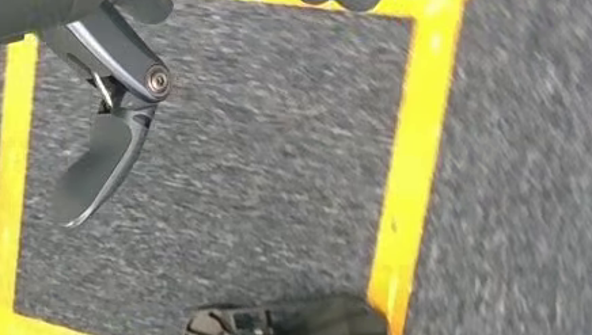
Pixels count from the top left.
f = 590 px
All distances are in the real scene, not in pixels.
- Checking: how far is the spot at pixel (279, 289) from the spot at pixel (562, 280)?
- 25.5 cm
- How far off is the spot at pixel (231, 145) from whoever took this picture?
- 57.1 cm
- What is the distance between the camera and the spot at pixel (308, 280)?
- 57.7 cm
- Report the depth value at the spot at pixel (279, 289).
- 58.2 cm
- The spot at pixel (535, 114) is how far from the spot at pixel (144, 251)?
- 39.4 cm
- How far does the spot at pixel (144, 251) lie from the point of view of this shot?
- 59.8 cm
- How far away from the viewer does the spot at pixel (562, 280) sit?
- 54.6 cm
